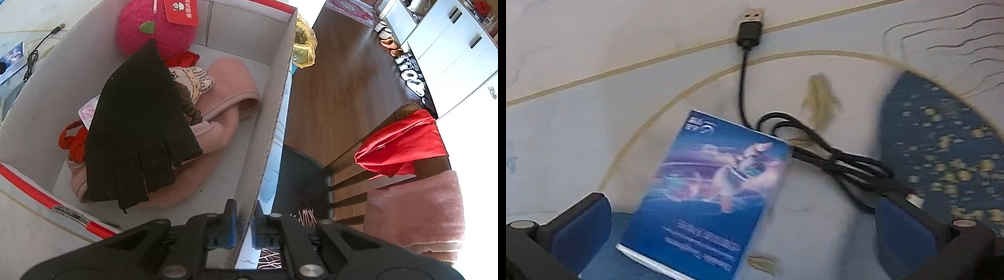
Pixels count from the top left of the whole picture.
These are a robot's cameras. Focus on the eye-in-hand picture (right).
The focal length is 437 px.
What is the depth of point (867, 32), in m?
0.263
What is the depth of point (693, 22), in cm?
27.4
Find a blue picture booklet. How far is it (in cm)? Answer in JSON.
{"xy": [709, 201], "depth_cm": 18.0}
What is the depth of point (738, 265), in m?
0.167
